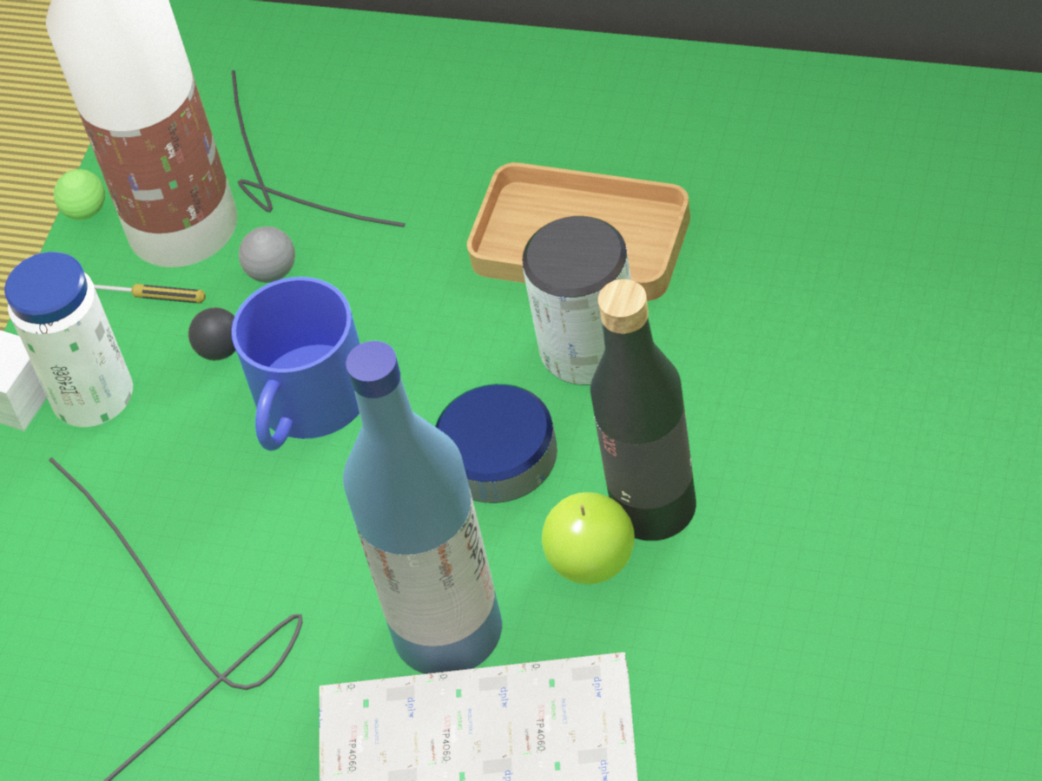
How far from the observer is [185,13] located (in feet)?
7.055

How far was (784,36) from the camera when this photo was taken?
6.754ft

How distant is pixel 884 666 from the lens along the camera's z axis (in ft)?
5.549

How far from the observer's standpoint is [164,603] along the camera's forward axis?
5.874 feet

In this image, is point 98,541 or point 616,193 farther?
point 616,193

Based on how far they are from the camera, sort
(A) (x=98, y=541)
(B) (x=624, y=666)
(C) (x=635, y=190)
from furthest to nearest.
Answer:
(C) (x=635, y=190) → (A) (x=98, y=541) → (B) (x=624, y=666)

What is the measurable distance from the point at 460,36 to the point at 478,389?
15.39 inches

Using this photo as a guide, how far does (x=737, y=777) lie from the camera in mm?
1656

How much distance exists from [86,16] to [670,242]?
456 mm

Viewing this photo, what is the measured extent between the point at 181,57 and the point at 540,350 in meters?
0.334

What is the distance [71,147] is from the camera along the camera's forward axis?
2.924m

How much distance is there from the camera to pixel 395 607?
167.1cm

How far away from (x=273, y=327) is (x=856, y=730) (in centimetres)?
52.7

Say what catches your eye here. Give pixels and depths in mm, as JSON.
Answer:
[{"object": "can", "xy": [572, 291], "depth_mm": 1776}]

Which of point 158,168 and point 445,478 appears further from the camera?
point 158,168

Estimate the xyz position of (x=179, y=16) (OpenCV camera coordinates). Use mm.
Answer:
(-286, -313, 2149)

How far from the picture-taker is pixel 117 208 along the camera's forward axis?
1955 millimetres

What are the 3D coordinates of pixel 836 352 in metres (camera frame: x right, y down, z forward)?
(0.227, -0.027, 1.851)
